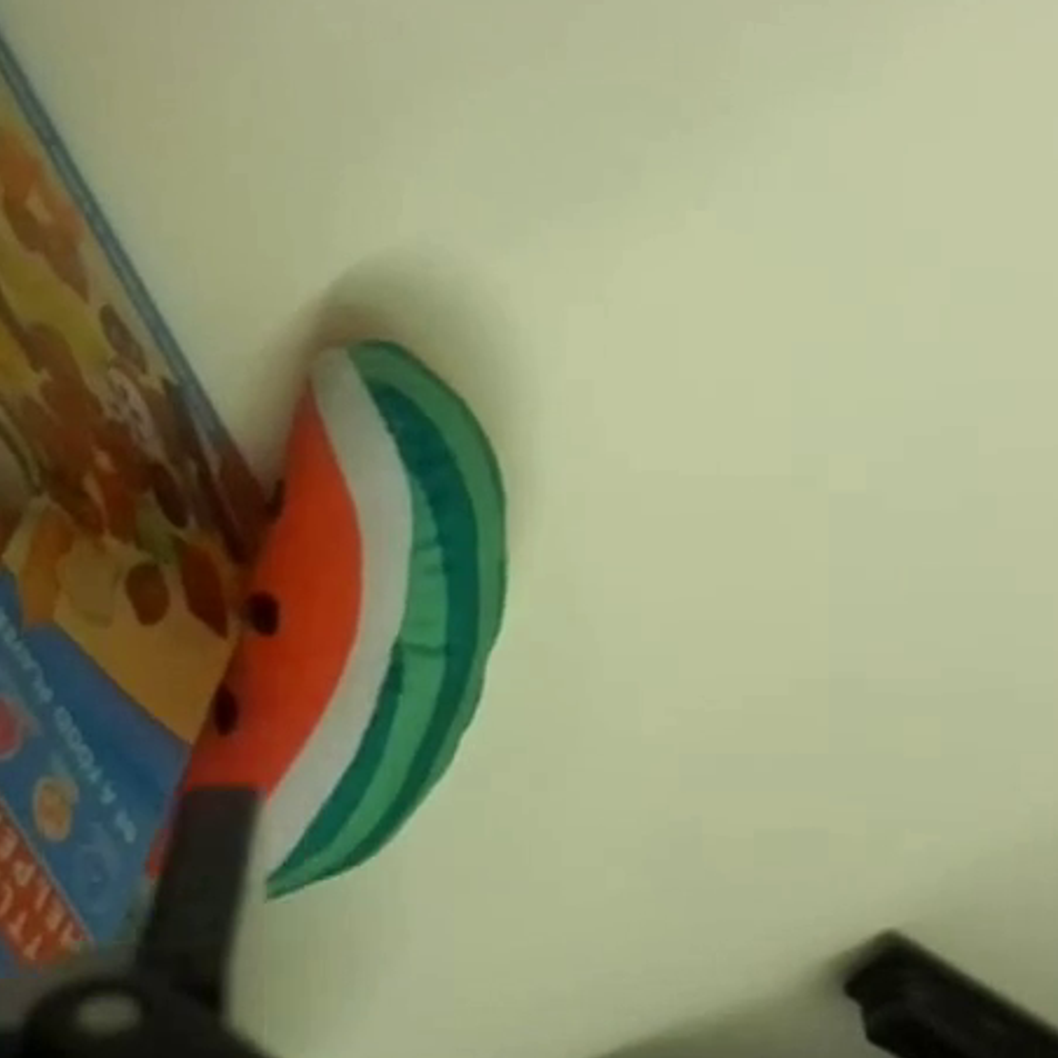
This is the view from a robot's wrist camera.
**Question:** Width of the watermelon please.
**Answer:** approximately 4.6 cm

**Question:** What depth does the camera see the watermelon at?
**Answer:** approximately 31.1 cm

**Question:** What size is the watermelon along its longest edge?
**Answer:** approximately 10.7 cm

